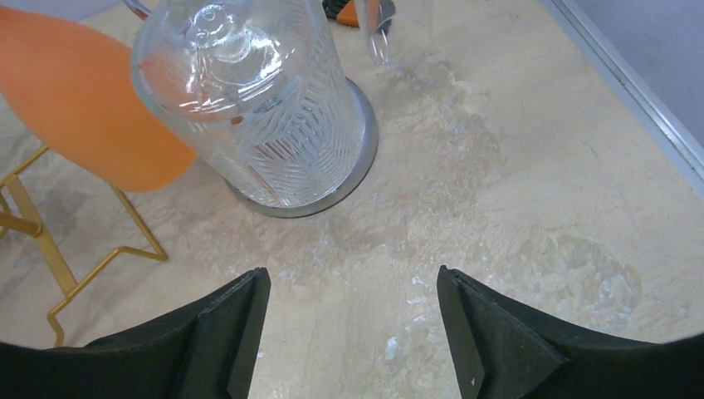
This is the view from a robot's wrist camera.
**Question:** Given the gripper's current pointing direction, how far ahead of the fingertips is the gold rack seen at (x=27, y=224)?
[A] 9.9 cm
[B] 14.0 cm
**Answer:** [A] 9.9 cm

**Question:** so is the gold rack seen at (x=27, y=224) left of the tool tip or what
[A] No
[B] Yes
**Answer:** [B] Yes

